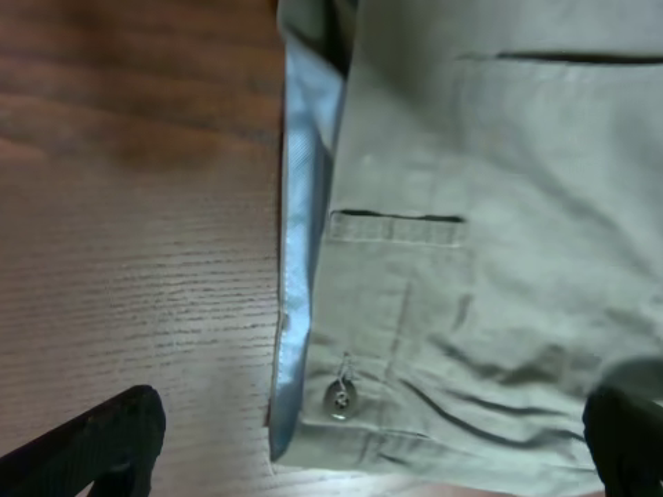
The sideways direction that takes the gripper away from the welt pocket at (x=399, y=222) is left.
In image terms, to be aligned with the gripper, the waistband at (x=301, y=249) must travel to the right.
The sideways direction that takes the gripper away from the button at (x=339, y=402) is right.
